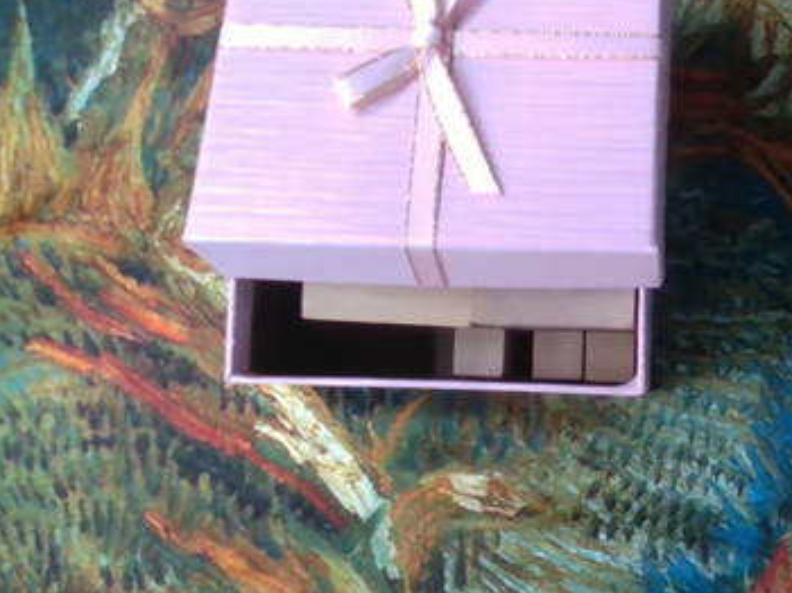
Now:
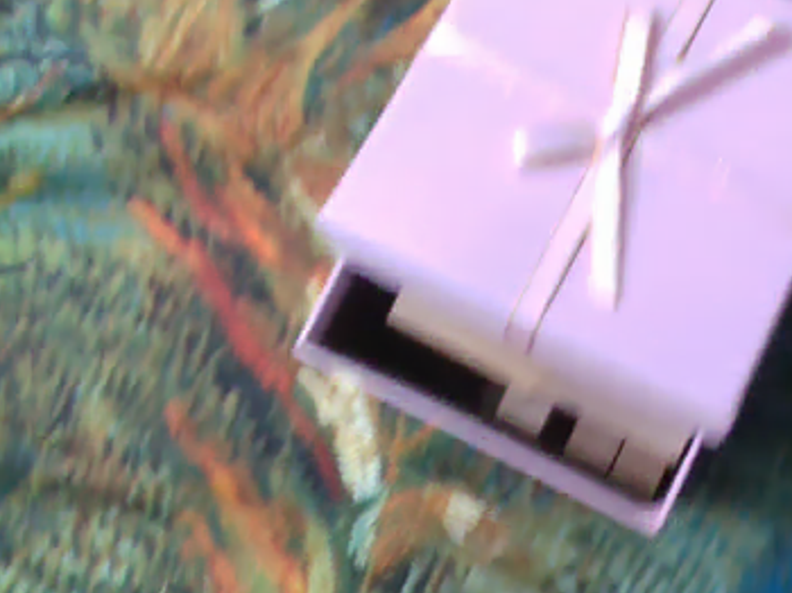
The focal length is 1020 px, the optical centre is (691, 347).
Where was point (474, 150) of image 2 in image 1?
[303, 115]
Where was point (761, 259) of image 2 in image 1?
[618, 98]
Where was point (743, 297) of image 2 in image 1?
[617, 140]
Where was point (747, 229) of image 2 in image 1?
[593, 77]
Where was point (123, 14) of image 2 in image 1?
out of view
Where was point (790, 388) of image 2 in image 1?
[718, 235]
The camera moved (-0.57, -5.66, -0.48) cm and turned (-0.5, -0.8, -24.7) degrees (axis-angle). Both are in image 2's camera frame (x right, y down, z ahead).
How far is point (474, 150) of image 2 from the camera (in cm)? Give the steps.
In image 1: (303, 115)
Lens distortion: small
With the camera's turn undone = (303, 115) rotated by (0.5, 0.8, 24.7) degrees = (452, -31)
Parallax in y = -31 - 150 = -181 px
Pixels from centre = -31 - 347 = -378 px
Depth = (focal length * move down - pixels from centre * move ahead) / parallax = (1020 * (-5.66) - (-378) * (-0.48)) / (-181) = (-5773.2 - 181.44) / (-181) = -5954.64 / (-181) = 32.9 cm
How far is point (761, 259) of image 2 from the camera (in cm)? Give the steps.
In image 1: (618, 98)
Lens distortion: small
With the camera's turn undone = (618, 98) rotated by (0.5, 0.8, 24.7) degrees = (745, 84)
Parallax in y = 84 - 259 = -175 px
Pixels from centre = 84 - 347 = -263 px
Depth = (focal length * move down - pixels from centre * move ahead) / parallax = (1020 * (-5.66) - (-263) * (-0.48)) / (-175) = (-5773.2 - 126.24) / (-175) = -5899.44 / (-175) = 33.7 cm
